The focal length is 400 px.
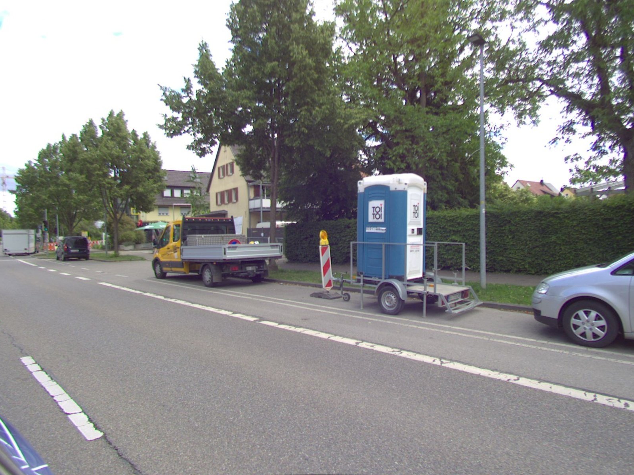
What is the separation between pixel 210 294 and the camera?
11.1 metres

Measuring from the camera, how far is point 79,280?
625 inches

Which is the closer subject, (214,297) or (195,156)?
(214,297)

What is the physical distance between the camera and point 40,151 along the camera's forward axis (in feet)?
130

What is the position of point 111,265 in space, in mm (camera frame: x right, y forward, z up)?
(-13656, 26382, -1773)

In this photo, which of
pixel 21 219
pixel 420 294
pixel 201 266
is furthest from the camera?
pixel 21 219

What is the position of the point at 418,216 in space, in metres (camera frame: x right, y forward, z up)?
(2.10, 8.11, 0.42)

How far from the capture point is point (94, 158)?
2568 cm

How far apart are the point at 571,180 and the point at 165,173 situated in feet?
99.4

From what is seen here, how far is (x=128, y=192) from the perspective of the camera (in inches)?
1131

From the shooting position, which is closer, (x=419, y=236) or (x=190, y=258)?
(x=419, y=236)

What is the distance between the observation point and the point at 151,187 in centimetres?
2836

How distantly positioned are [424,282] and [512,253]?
5.80 metres

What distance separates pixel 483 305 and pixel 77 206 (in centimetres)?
4243

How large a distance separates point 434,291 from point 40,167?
4494 cm

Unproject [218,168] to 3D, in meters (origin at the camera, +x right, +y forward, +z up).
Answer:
(-10.53, 42.47, 7.14)

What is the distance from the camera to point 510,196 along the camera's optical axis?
34672mm

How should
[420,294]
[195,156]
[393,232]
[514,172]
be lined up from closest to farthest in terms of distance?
[420,294], [393,232], [195,156], [514,172]

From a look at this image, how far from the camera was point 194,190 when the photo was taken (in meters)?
57.4

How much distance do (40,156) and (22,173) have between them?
7.90 ft

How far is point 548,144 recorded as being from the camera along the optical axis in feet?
58.1

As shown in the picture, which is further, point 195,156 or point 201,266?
point 195,156

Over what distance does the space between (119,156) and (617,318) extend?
29.0 m
